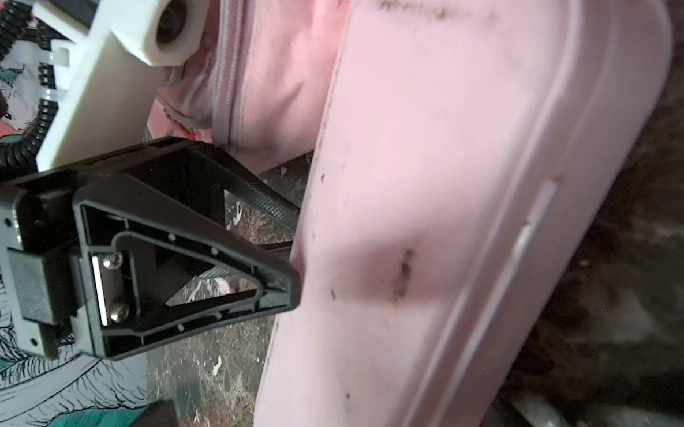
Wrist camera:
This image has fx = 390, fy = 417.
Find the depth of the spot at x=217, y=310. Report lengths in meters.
0.146 m
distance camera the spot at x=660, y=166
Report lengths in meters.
0.082 m
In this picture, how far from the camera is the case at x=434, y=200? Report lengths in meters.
0.081 m
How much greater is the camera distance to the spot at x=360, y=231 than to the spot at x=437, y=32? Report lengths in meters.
0.026 m
